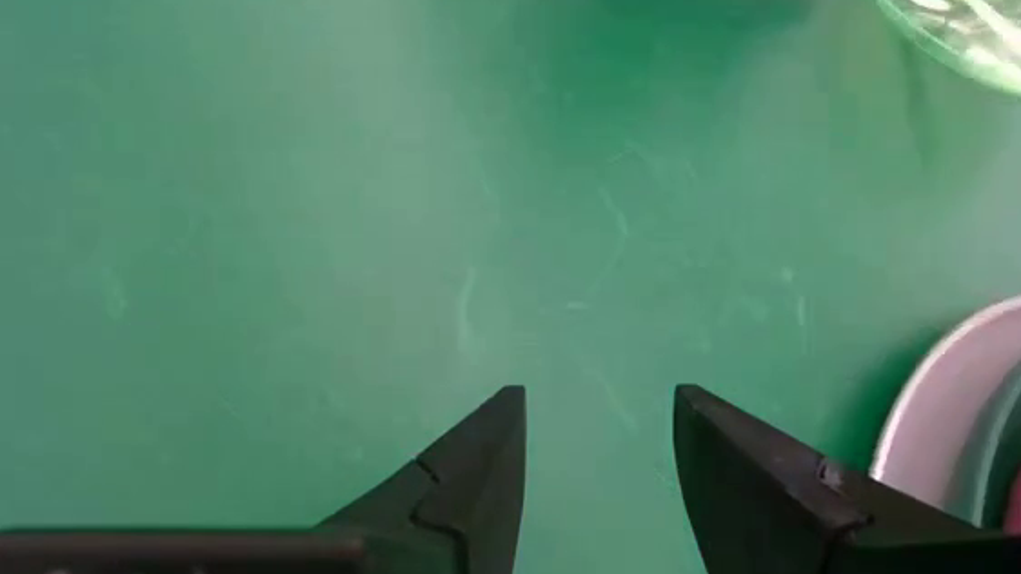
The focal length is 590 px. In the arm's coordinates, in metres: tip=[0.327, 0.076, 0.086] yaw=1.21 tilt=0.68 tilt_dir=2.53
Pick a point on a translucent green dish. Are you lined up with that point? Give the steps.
Translucent green dish: pixel (1020, 29)
Going straight down, the gripper lands at: (520, 441)
Error right in the picture ≈ 0.269 m
Error up in the picture ≈ 0.219 m
Picture right, in the arm's axes = (cos(yaw), sin(yaw)) = (cos(1.21), sin(1.21)) = (0.353, 0.936)
Picture up, in the arm's axes = (-sin(yaw), cos(yaw)) = (-0.936, 0.353)
Move = error right × picture right + error up × picture up = 0.269 × (0.353, 0.936) + 0.219 × (-0.936, 0.353) = (-0.110, 0.329) m
Goal = tip + move = (0.327, 0.076) + (-0.110, 0.329) = (0.217, 0.405) m
Distance to move = √((-0.110)² + 0.329²) = 0.347 m
Lined up (within 0.02 m)? 0.347 ≥ 0.02, so no
